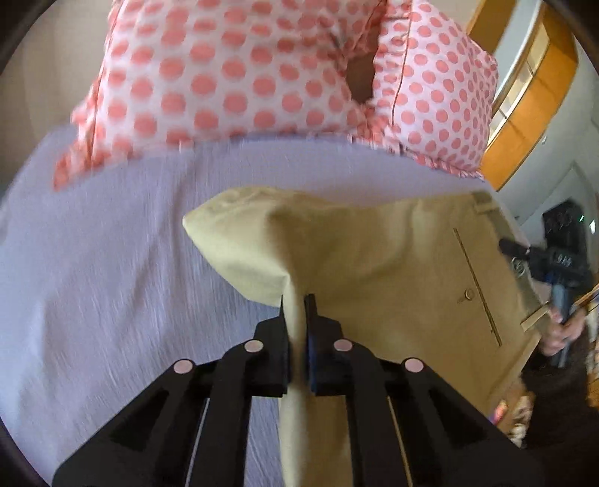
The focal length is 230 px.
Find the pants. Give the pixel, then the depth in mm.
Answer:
[359, 254], 175 mm

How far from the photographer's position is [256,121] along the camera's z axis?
25.3cm

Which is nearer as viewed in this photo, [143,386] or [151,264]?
[143,386]

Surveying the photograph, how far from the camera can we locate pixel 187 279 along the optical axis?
0.506 feet

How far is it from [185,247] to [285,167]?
0.146 m

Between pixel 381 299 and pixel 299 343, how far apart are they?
0.098 metres

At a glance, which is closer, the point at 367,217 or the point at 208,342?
the point at 208,342

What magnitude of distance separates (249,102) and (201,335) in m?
0.254

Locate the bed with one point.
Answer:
(93, 281)

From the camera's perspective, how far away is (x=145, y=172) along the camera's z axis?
0.198 metres

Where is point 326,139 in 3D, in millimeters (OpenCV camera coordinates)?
(42, -161, 323)

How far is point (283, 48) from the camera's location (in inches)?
8.65

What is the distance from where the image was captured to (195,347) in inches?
5.10

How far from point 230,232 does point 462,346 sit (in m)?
0.208

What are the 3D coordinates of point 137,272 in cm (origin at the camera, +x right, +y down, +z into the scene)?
(-12.3, 2.0, 14.3)

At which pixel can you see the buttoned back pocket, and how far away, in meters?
[475, 288], 0.183 meters

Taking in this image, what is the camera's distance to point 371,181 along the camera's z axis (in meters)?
0.287

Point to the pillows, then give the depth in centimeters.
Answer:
(262,66), 21.9 centimeters

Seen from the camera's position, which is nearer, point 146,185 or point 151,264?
point 151,264

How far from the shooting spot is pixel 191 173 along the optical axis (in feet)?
0.698

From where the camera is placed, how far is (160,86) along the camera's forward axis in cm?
17.4
